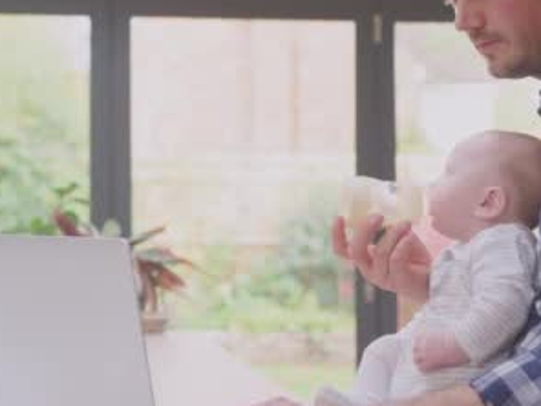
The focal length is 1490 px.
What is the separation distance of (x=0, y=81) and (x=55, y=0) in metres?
0.33

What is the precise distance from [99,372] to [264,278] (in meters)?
4.01

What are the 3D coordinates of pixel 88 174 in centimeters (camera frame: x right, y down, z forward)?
(-63, -10, 514)

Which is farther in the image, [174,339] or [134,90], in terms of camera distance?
[134,90]

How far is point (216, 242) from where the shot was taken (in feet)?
17.4

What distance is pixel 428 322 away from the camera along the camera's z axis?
1626mm

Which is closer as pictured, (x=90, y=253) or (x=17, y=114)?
(x=90, y=253)

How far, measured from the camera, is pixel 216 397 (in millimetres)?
2166

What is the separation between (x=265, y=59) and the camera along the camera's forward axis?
5.26 meters

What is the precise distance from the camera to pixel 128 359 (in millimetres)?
1277

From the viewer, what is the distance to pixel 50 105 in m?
5.11

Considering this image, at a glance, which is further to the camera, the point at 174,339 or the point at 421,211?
the point at 174,339

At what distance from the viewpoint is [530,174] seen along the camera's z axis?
1690 millimetres

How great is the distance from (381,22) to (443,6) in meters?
0.22

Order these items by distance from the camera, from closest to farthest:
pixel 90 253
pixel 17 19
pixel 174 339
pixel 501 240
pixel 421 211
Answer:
pixel 90 253, pixel 501 240, pixel 421 211, pixel 174 339, pixel 17 19

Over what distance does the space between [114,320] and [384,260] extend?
56 centimetres

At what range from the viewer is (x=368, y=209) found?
6.30 feet

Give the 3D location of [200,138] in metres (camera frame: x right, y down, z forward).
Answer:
(-0.25, -0.23, 5.28)

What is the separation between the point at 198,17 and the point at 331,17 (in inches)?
18.5

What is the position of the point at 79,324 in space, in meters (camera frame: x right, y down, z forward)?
(-0.17, 0.11, 1.35)

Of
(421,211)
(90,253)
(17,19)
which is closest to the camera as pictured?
(90,253)

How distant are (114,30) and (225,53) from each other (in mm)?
407

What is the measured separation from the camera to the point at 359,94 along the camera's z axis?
529cm
